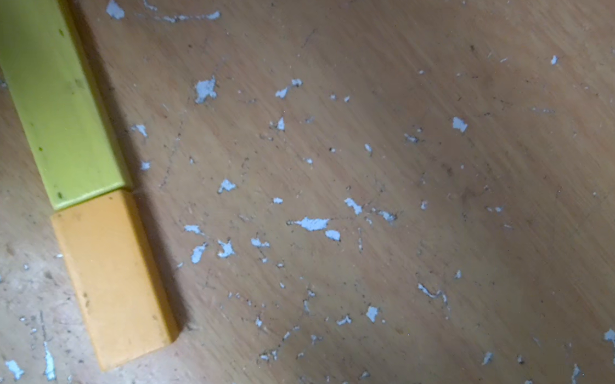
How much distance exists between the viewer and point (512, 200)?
18.3 centimetres

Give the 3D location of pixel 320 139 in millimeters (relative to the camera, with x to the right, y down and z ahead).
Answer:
(5, -21, 170)

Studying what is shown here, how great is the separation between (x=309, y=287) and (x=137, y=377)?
0.081 meters

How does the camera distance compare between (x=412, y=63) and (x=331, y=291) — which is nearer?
(x=331, y=291)

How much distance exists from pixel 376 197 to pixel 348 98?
4.3 cm

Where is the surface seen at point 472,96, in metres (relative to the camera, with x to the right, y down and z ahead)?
(0.075, -0.040, 0.187)

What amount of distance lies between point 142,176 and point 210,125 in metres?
0.036

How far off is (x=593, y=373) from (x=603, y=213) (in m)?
0.070

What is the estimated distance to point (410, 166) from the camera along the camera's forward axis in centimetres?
17.6

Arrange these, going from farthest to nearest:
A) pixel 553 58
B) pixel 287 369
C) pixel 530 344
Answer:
pixel 553 58
pixel 530 344
pixel 287 369

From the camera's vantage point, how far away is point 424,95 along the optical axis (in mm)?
182

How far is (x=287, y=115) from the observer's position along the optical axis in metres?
0.169

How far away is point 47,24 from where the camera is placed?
0.142 m

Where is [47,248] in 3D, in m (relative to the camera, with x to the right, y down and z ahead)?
(-0.108, 0.022, 0.141)

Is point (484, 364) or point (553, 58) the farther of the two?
point (553, 58)

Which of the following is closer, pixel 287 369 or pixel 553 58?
pixel 287 369

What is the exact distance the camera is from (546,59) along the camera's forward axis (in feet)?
0.645

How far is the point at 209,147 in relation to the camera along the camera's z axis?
0.160 meters

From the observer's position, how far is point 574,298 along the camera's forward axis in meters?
0.183

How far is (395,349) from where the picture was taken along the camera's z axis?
163 millimetres

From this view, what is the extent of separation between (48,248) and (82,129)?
0.049 m

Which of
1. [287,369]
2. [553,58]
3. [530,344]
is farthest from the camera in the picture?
[553,58]

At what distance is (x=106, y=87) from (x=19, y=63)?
0.102 feet
